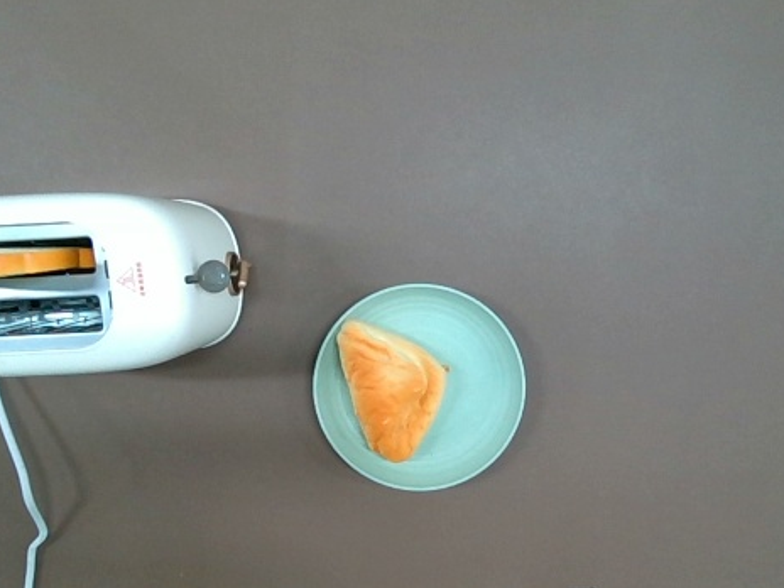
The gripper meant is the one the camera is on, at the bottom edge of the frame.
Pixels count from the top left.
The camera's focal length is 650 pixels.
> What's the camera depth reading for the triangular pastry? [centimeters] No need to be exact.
I'd estimate 59 centimetres.
